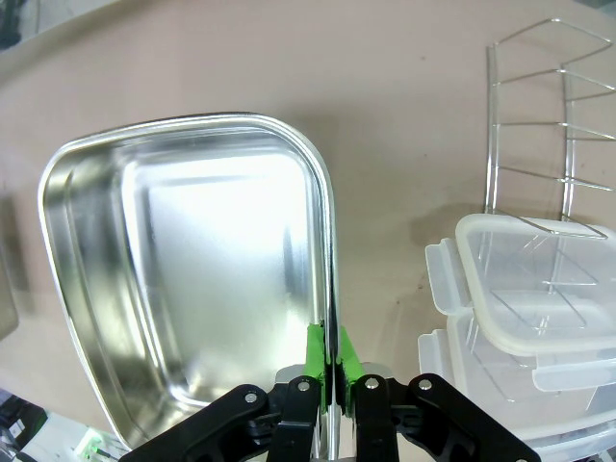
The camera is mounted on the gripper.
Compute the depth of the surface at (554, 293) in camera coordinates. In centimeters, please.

The camera is 28 cm from the surface at (554, 293).

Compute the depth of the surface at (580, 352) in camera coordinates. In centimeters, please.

The camera is 17 cm from the surface at (580, 352).

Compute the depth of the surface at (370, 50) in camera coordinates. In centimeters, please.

The camera is 26 cm from the surface at (370, 50).

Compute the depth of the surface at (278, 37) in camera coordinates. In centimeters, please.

The camera is 27 cm from the surface at (278, 37).

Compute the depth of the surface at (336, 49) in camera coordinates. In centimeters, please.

The camera is 27 cm from the surface at (336, 49).

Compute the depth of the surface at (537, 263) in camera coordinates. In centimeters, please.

The camera is 28 cm from the surface at (537, 263).

